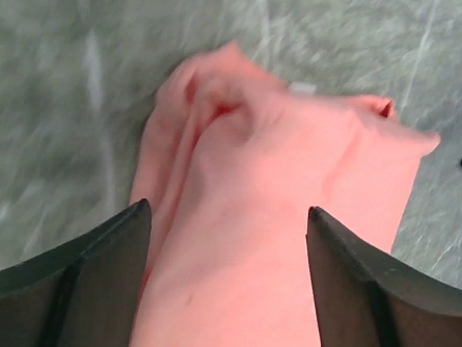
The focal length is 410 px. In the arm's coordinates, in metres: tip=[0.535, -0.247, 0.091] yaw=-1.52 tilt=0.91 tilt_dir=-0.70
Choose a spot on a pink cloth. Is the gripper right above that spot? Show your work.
Pink cloth: at (240, 153)
Where the gripper would land: (146, 176)
Error right in the image ≈ 0.033 m
Error up in the image ≈ 0.012 m
Image right, in the arm's axes = (cos(yaw), sin(yaw)) = (cos(-1.52), sin(-1.52)) = (0.051, -0.999)
Image up, in the arm's axes = (-sin(yaw), cos(yaw)) = (0.999, 0.051)
Move = error right · image right + error up · image up = 0.033 · (0.051, -0.999) + 0.012 · (0.999, 0.051) = (0.014, -0.032) m
Goal = tip + move = (0.535, -0.247) + (0.014, -0.032) = (0.549, -0.279) m
Distance to move = √(0.014² + (-0.032)²) = 0.035 m
Lined up (within 0.02 m)? 0.035 ≥ 0.02, so no
